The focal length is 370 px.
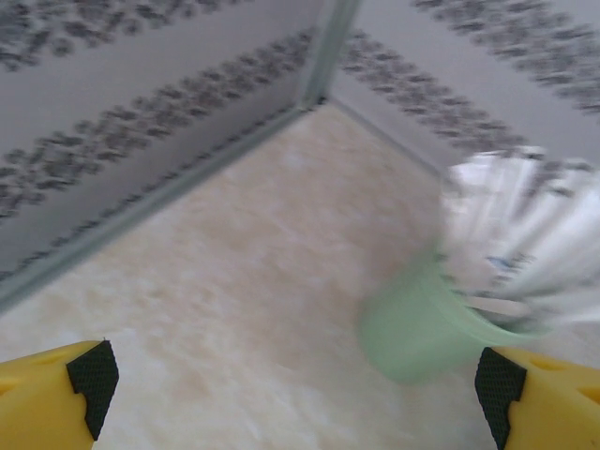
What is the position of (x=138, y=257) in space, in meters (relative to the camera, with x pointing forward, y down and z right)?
(0.376, 0.030, -0.159)

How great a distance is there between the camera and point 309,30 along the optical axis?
526 millimetres

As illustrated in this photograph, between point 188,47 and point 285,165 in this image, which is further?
point 285,165

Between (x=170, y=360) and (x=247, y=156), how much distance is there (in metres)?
0.27

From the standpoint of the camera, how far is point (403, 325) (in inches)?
12.33

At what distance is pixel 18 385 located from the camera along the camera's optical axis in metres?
0.07

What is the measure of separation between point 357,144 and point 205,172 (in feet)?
0.76

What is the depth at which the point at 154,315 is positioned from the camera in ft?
1.14

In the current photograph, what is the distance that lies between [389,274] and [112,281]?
30.2 centimetres

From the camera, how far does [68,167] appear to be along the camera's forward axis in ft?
1.13

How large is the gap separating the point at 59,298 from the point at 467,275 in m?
0.35

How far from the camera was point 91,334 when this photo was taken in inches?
12.82

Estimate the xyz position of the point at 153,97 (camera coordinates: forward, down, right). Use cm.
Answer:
(37.3, -13.2, -14.3)

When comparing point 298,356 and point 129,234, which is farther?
point 129,234

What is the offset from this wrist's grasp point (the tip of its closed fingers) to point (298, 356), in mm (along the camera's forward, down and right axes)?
(266, 91, 4)

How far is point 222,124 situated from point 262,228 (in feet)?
0.56

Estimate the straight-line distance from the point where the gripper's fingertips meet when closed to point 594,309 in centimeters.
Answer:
24.0

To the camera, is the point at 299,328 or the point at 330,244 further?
the point at 330,244

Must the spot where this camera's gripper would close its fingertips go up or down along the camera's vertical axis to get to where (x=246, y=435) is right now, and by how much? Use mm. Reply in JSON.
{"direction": "down", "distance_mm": 142}

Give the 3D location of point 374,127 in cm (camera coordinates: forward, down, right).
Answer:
(61.4, -16.7, 13.4)

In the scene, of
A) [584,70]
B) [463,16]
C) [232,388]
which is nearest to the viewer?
[232,388]

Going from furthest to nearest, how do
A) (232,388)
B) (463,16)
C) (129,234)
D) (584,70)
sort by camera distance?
(463,16)
(584,70)
(129,234)
(232,388)

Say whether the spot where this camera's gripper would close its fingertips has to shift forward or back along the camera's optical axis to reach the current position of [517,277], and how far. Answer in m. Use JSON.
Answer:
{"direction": "forward", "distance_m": 0.184}

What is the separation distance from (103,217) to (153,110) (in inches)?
5.49

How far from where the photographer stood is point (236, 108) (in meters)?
0.51

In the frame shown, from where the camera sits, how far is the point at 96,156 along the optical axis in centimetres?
36.1

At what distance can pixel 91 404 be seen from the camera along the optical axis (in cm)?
8.5
